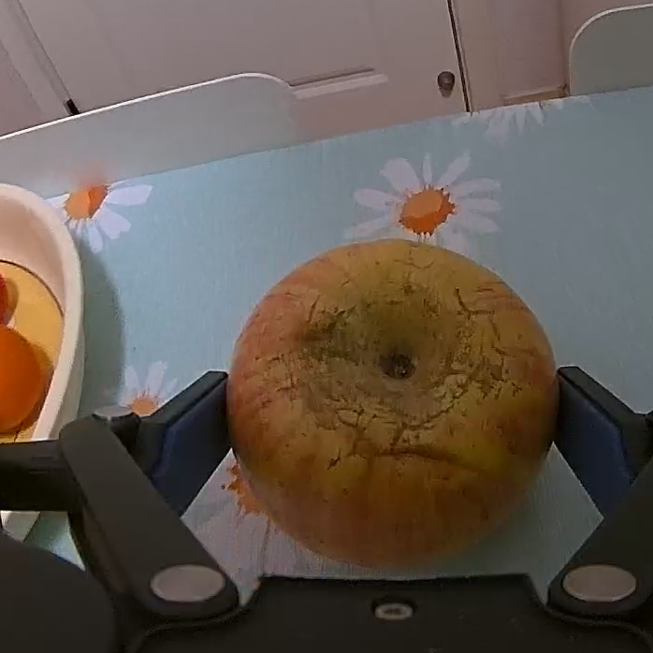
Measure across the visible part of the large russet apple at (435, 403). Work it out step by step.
Real size ≈ 6.3 cm
Edges: (227, 403), (557, 403)
Apparent size = 557 - 227 = 330 px
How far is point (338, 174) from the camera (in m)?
0.259
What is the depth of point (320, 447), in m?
0.115
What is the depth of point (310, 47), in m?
1.228
